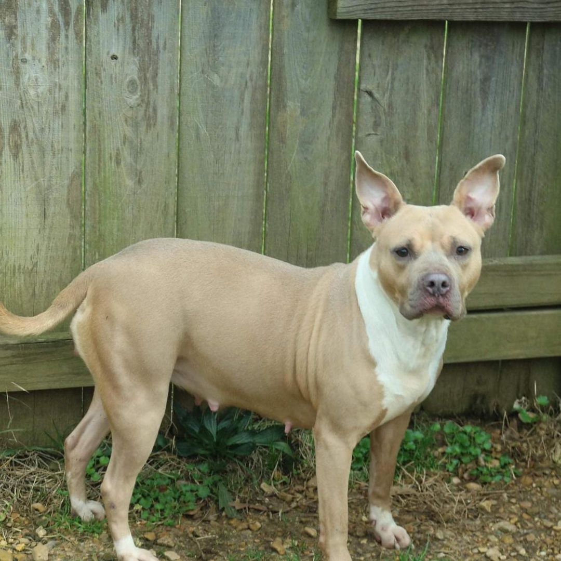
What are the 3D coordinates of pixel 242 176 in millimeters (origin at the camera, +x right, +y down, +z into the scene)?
(-188, -520, 4484)

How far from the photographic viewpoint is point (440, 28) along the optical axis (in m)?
4.59

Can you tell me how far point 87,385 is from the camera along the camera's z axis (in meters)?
4.48

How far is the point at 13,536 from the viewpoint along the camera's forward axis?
4055mm

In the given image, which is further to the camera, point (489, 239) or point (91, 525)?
point (489, 239)

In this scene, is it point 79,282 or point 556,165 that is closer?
point 79,282

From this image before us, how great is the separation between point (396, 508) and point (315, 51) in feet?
7.58

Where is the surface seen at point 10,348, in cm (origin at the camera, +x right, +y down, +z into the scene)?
(-130, 33, 432)

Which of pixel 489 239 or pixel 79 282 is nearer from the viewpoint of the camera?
pixel 79 282

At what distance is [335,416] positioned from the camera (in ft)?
11.9

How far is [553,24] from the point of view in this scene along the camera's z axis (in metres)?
4.75

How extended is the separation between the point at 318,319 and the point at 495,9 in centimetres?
196

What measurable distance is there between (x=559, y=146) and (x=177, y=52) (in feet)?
7.07

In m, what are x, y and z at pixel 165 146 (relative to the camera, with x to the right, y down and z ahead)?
(-0.56, -0.65, 4.34)

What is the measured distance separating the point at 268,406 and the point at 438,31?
6.96 feet

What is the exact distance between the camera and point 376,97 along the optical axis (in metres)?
4.60

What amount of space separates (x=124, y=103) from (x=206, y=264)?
978 millimetres

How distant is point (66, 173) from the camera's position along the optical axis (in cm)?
426

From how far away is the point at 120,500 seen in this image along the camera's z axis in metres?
3.83

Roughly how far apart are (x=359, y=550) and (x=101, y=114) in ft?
7.73

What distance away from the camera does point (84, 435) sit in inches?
165
